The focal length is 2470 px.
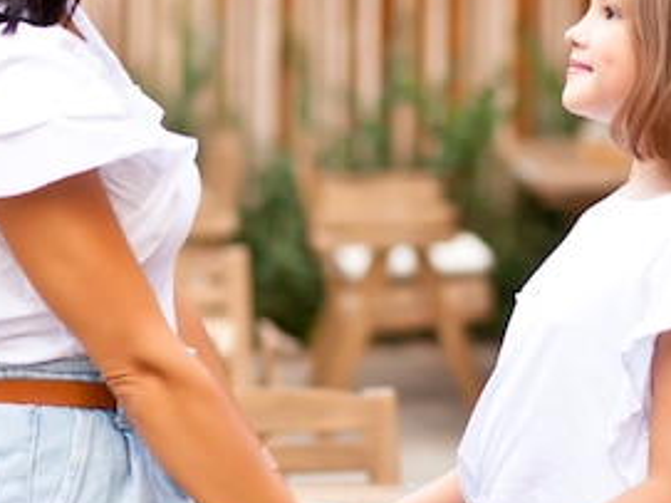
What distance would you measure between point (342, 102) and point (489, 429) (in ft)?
27.2

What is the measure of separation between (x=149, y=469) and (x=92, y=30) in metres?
0.44

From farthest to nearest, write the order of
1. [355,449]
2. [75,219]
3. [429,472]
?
[429,472] → [355,449] → [75,219]

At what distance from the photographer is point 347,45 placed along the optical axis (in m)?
10.8

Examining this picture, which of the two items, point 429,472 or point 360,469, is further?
point 429,472

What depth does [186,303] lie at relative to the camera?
2.78 metres

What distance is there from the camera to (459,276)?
9350mm

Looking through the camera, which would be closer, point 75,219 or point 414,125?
point 75,219

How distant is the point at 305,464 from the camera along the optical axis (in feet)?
15.5

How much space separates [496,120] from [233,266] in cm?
445

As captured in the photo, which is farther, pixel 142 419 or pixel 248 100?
pixel 248 100

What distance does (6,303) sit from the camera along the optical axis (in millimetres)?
2314

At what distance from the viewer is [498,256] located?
10539 mm

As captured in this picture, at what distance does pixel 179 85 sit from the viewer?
420 inches

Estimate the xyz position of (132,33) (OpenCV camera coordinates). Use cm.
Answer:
(-88, -94, 1070)

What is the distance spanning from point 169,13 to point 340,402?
6183 mm

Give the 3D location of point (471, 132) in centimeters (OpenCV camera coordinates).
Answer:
(58, -51, 1060)

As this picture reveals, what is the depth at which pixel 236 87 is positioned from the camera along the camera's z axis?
10810 mm

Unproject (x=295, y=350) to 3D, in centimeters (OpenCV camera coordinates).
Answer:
(-16, 39, 978)

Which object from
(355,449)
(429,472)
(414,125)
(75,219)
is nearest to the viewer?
(75,219)

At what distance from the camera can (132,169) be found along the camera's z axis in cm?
231

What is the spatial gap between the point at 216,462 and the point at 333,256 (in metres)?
6.76

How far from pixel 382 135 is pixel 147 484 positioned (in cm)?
838
